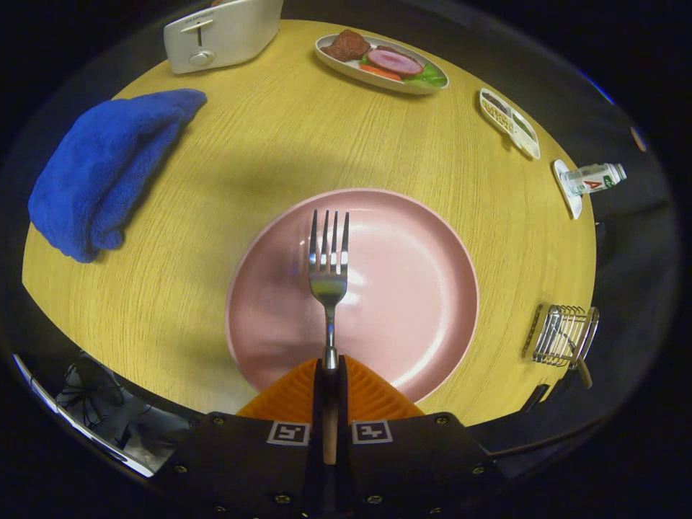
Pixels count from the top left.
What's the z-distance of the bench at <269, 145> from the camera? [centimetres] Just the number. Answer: 19
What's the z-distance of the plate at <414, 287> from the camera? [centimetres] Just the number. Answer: 21
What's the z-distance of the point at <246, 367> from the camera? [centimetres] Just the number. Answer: 15
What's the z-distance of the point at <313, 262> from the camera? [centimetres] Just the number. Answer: 15
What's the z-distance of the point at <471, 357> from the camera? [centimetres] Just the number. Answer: 24
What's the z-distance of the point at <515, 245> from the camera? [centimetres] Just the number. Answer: 27
